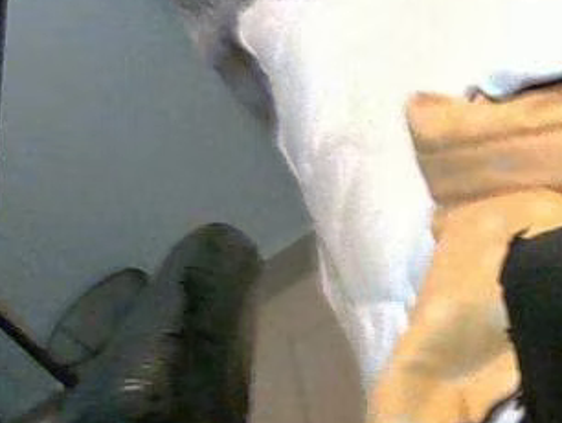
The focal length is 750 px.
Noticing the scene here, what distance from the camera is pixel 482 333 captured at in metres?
0.279

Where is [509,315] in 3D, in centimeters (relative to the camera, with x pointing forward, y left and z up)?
(10.0, -3.1, -1.4)

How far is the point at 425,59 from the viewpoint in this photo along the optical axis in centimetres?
60.5

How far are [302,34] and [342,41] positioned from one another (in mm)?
118

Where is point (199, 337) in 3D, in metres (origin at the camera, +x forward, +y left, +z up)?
(0.076, 0.008, -0.013)

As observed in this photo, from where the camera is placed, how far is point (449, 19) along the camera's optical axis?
63.3 centimetres

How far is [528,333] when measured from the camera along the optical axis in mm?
92

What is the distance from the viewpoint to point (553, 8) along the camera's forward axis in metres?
0.523

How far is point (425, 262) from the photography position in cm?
40.9

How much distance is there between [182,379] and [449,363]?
226 millimetres

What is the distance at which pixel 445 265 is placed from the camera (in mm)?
322

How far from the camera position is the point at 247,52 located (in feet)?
3.785

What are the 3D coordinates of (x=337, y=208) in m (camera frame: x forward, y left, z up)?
(0.578, -0.044, 0.003)

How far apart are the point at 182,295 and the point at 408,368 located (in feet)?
0.731

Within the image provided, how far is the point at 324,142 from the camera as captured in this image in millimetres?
672

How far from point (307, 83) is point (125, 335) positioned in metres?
0.707
